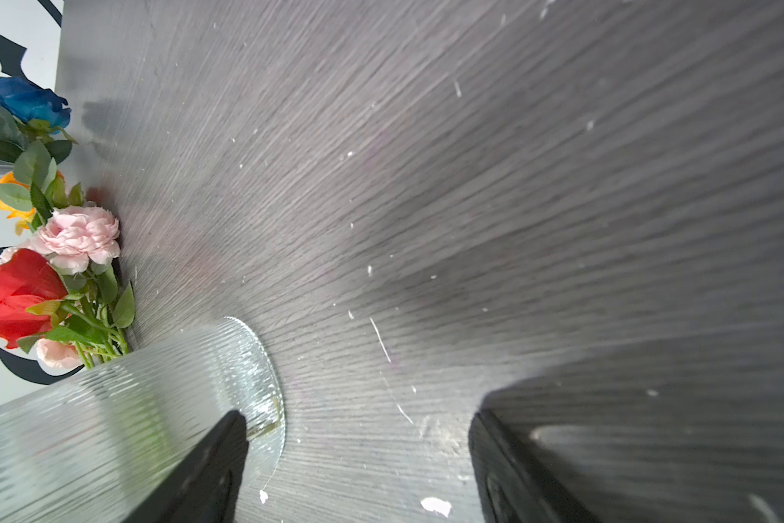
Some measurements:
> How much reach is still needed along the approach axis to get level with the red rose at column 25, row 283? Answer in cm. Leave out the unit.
17.4
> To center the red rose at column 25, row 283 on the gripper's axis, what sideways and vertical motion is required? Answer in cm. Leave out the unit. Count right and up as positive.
(-29.8, -6.4)
